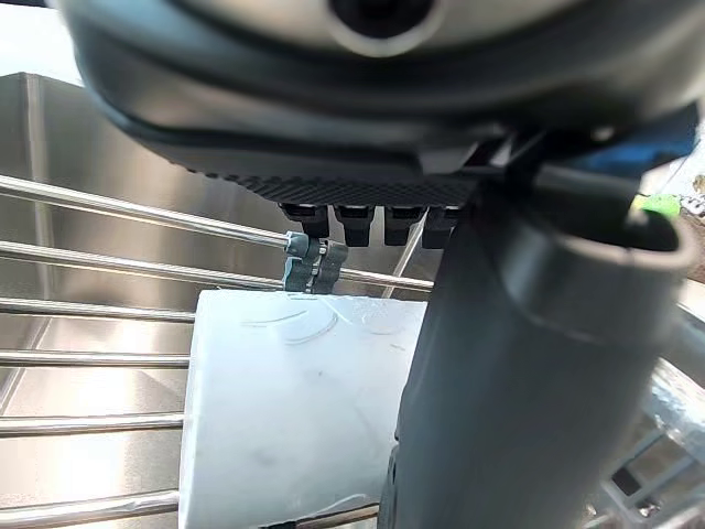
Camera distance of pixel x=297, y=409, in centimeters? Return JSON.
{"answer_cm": 9.7}
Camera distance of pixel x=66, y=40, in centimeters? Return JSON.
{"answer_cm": 30.0}
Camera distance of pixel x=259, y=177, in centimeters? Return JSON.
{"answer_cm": 6.3}
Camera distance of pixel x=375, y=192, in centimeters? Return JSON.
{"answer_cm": 6.6}
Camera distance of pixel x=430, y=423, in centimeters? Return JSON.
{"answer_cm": 6.7}
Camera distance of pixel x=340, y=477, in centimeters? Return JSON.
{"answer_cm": 9.7}
